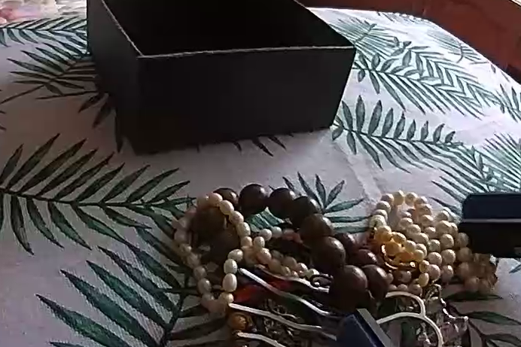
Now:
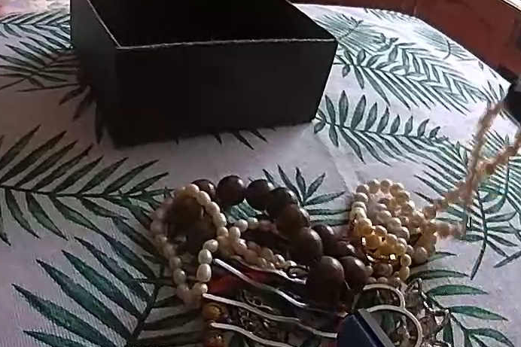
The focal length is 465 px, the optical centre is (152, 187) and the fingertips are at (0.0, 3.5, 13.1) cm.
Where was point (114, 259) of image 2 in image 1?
[138, 269]
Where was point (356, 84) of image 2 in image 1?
[372, 89]
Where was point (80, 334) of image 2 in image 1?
[106, 345]
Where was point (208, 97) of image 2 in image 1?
[227, 104]
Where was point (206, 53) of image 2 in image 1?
[227, 61]
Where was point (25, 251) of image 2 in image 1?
[48, 261]
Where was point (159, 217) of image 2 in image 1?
[182, 227]
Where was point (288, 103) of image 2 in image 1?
[307, 110]
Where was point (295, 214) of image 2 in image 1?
[319, 223]
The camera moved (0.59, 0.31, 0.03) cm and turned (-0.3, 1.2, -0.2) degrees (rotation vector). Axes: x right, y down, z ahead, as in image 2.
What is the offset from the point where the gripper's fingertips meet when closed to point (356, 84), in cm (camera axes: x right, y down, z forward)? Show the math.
In image 1: (372, 89)
Lens distortion: too large to triangulate
Depth by eye ~ 31.3 cm
Right of the camera ~ 15.1 cm
Down from the camera ~ -7.6 cm
Offset = (right, down, depth) - fingertips = (15.1, -7.6, 31.3) - (0.0, 3.5, 13.1) = (15.1, -11.1, 18.2) cm
Between the fingers? no
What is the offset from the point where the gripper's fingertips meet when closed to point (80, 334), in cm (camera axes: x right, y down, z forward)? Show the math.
In image 1: (106, 345)
Lens distortion: too large to triangulate
Depth by eye ~ 15.7 cm
Right of the camera ~ -2.5 cm
Down from the camera ~ 5.2 cm
Offset = (right, down, depth) - fingertips = (-2.5, 5.2, 15.7) - (0.0, 3.5, 13.1) = (-2.5, 1.7, 2.6) cm
Between the fingers? no
